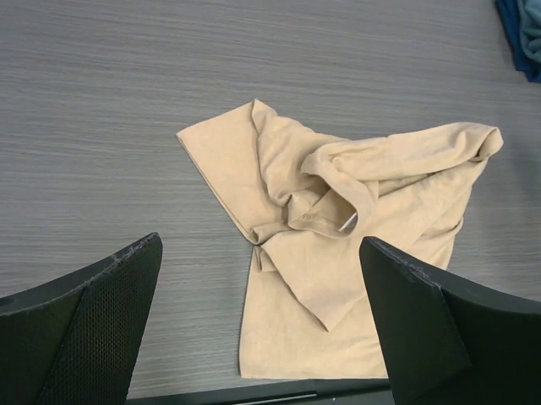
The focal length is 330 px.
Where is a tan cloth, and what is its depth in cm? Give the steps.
Position in the image: (292, 183)
Opposite edges: (314, 377), (339, 138)
Size in the image = √((339 − 314)² + (377 − 138)²) = 240 px
True size ≈ 28.1 cm
Depth = focal length × true size / size in the image = 330 × 28.1 / 240 = 38.6 cm
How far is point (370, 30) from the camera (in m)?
0.542
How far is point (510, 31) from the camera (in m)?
0.613
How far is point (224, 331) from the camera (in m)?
0.356
